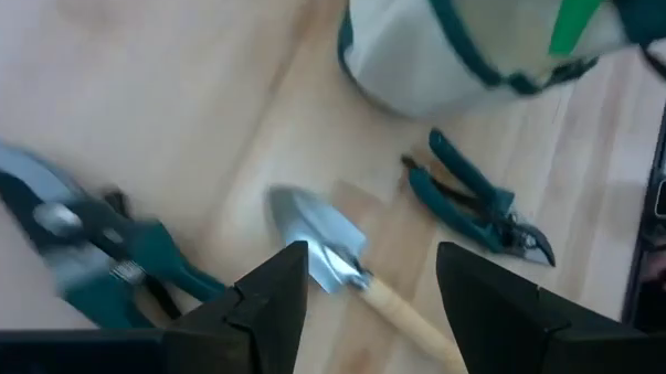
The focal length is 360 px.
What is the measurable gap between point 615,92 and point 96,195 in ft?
1.490

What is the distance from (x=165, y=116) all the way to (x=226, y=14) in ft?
0.231

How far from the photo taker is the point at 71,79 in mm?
177

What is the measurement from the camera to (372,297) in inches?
8.57

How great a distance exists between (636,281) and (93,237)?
17.73 inches

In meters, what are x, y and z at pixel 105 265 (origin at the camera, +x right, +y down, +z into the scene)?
(-0.104, 0.036, 0.164)

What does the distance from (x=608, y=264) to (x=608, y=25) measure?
27.8 cm

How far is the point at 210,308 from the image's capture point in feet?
0.214

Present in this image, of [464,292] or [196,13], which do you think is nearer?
[464,292]

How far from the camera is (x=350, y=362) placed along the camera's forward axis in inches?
8.64

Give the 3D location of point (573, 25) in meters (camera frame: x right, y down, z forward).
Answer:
(0.094, -0.063, 0.137)

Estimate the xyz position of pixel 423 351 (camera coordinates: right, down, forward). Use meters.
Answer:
(0.062, 0.113, 0.240)

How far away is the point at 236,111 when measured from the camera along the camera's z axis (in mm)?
206

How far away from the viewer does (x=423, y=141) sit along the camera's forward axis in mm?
256

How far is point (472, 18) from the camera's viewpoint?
0.486 ft

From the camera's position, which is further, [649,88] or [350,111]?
[649,88]

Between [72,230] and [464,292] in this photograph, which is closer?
[464,292]

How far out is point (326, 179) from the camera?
0.735 feet

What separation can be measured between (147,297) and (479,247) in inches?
8.79

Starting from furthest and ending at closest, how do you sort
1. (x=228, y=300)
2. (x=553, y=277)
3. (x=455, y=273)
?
(x=553, y=277) → (x=455, y=273) → (x=228, y=300)

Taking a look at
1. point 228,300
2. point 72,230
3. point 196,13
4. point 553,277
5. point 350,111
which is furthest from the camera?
point 553,277

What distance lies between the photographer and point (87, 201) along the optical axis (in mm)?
168
